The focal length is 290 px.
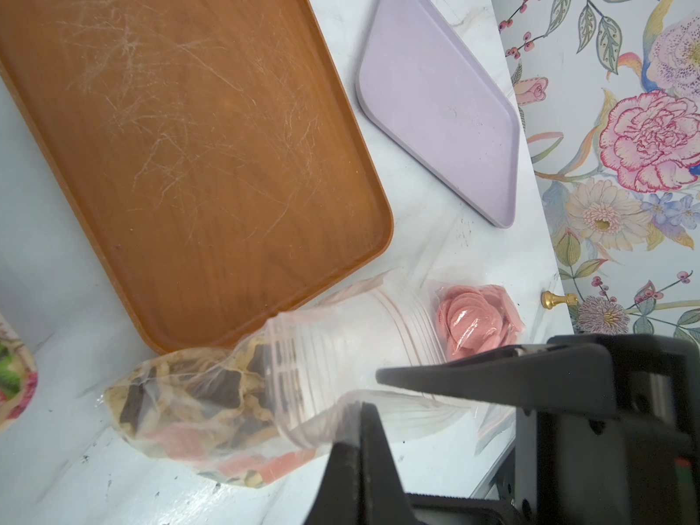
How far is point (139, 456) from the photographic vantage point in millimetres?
178

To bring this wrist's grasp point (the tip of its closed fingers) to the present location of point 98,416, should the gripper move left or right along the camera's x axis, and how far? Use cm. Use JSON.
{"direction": "left", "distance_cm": 14.2}

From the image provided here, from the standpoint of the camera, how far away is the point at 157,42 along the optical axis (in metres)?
0.202

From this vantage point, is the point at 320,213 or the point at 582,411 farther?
the point at 320,213

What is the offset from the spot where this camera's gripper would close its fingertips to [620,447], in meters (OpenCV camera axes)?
(0.075, 0.003, -0.012)

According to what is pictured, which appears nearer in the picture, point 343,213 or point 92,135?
point 92,135

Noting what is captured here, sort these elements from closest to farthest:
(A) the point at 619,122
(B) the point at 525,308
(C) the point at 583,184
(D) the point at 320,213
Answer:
(D) the point at 320,213 < (B) the point at 525,308 < (A) the point at 619,122 < (C) the point at 583,184

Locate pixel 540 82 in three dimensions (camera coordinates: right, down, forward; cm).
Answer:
(37.9, -33.6, 56.1)

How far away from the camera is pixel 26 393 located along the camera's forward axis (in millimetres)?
145

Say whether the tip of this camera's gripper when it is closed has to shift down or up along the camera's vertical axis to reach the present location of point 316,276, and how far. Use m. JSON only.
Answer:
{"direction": "up", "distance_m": 0.038}

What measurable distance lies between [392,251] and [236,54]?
20.9cm

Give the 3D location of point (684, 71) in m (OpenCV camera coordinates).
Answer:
(0.505, -0.269, 0.414)

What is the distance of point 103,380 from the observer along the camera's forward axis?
0.564 ft

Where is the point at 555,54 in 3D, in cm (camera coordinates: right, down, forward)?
(39.1, -36.9, 53.3)

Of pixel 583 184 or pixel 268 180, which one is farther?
pixel 583 184

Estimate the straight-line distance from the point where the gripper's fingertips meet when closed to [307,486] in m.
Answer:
0.177

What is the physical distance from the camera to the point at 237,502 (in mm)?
202

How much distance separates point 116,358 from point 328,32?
0.315 metres

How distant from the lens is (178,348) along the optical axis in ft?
0.631

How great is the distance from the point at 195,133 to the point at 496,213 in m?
0.393

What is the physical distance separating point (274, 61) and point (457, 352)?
312 millimetres

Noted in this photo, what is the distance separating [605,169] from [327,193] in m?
0.555

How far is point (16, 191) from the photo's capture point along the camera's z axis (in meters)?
0.161

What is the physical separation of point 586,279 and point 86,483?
2.454ft

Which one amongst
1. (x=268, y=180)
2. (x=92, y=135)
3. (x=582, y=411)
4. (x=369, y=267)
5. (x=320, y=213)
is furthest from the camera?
(x=369, y=267)

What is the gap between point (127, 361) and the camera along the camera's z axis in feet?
0.586

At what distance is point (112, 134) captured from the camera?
18.4 centimetres
